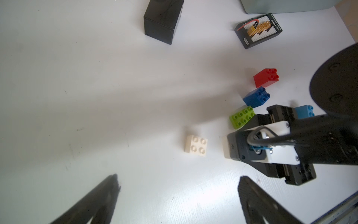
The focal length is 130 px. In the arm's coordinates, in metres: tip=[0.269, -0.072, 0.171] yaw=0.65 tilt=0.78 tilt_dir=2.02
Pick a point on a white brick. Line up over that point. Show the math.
White brick: pixel (196, 146)
Going straight down, the gripper lands at: (162, 162)
Error right in the image: about 0.057 m
Error up in the image: about 0.028 m
Image right, in the arm's axes = (cos(yaw), sin(yaw)) = (cos(0.65), sin(0.65)) = (0.796, 0.605)
Image up, in the arm's axes = (-sin(yaw), cos(yaw)) = (-0.605, 0.796)
Move = error right * image right + error up * image up = 0.057 * (0.796, 0.605) + 0.028 * (-0.605, 0.796) = (0.028, 0.057) m
New position = tip + move = (0.269, -0.072) + (0.028, 0.057) = (0.297, -0.015) m
Length of the move = sqrt(0.028^2 + 0.057^2) = 0.064 m
Already lined up (within 0.02 m)? 0.064 >= 0.02, so no
